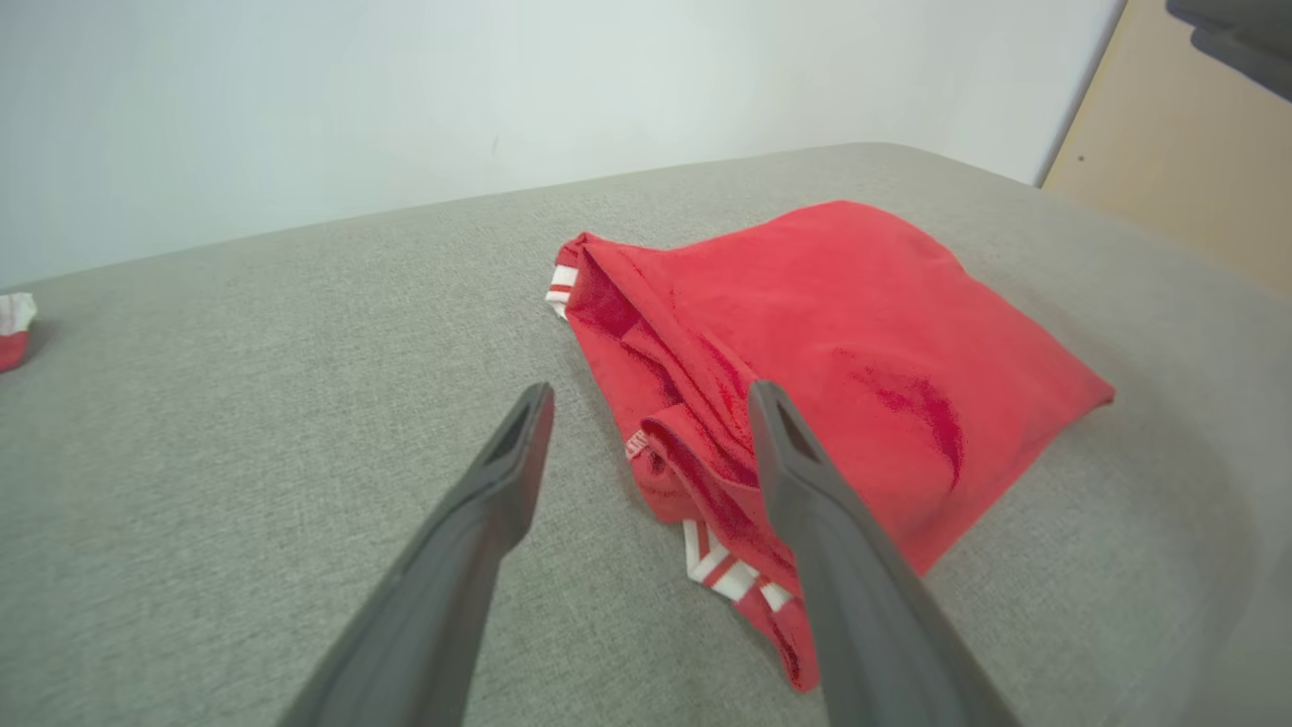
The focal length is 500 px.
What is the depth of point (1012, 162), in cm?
108.6
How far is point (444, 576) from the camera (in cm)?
6.5
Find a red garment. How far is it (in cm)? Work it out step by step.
Position in the image: (819, 301)
Endpoints: (677, 249), (955, 539)
Size in pixels = sqrt((955 - 677)^2 + (539 - 249)^2) = 402 px
Real size: about 15.4 cm
Distance from the camera = focal length * real size / size in pixels = 500 * 15.4 / 402 = 19.2 cm
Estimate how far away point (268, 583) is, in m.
0.144
